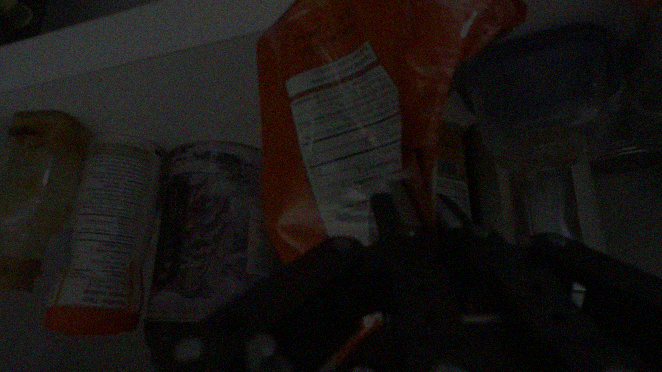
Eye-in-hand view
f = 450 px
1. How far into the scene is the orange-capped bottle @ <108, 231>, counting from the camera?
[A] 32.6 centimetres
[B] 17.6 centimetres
A
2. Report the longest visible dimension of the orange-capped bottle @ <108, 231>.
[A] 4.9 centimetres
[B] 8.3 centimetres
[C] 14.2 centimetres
C
